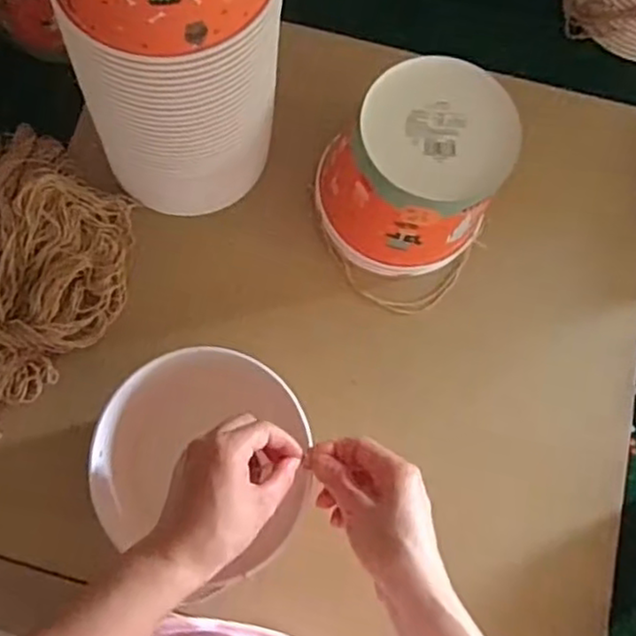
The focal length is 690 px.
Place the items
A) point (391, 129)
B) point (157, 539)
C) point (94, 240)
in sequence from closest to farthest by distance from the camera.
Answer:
point (157, 539), point (391, 129), point (94, 240)

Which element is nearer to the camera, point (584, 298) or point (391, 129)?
point (391, 129)

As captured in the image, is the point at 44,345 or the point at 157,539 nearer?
the point at 157,539

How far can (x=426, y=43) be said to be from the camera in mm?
824

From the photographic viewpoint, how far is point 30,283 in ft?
1.999

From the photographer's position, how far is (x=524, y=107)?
684 mm

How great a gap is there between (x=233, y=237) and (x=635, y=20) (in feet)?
1.542

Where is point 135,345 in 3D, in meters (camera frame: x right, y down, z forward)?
(-0.177, 0.026, 0.652)

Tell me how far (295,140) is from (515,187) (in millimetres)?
219

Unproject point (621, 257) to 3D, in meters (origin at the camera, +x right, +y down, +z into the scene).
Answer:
(0.291, -0.063, 0.716)

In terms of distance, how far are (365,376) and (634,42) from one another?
0.461m

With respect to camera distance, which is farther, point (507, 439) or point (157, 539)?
point (507, 439)

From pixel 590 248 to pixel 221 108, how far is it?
383 millimetres

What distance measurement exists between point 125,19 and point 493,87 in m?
0.312

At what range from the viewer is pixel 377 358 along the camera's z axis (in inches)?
26.68

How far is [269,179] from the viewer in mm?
684

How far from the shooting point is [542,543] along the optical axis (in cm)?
65.5

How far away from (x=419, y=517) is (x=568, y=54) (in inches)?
23.16

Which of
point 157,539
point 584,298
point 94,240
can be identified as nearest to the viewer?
point 157,539

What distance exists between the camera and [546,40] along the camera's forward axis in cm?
80.3

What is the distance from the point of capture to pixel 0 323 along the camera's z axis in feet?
1.968

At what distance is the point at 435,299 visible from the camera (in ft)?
2.240

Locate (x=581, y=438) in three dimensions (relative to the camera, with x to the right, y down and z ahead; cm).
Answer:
(23.2, 10.6, 66.8)
